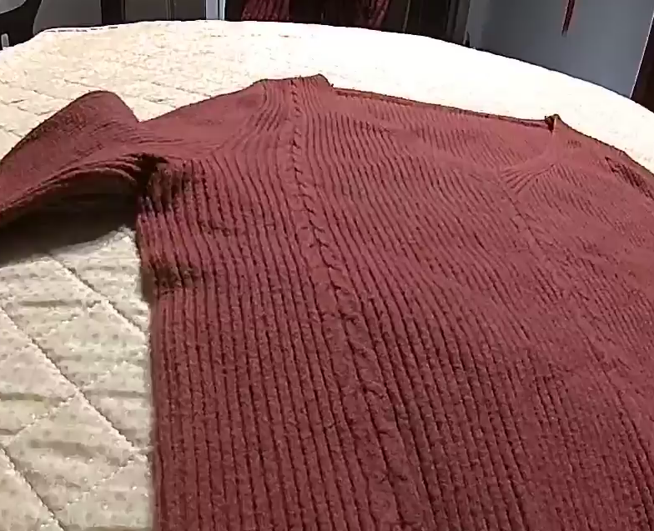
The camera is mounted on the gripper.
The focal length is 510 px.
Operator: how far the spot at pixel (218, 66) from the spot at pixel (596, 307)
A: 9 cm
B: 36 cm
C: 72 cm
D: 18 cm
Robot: B
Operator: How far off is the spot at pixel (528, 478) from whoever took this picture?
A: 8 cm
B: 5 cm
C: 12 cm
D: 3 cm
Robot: C
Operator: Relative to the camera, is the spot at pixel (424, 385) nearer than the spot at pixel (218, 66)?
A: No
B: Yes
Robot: B
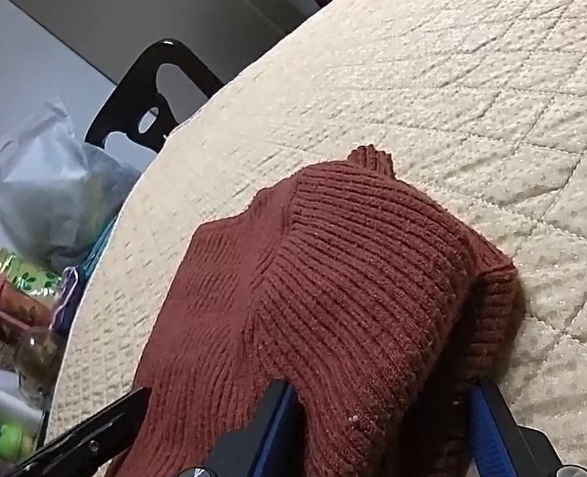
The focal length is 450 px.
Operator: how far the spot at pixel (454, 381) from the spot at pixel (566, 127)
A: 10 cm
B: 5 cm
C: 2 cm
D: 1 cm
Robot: A
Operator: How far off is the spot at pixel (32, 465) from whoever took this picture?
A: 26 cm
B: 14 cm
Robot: B
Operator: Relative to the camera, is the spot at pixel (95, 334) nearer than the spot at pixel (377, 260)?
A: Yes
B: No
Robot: B
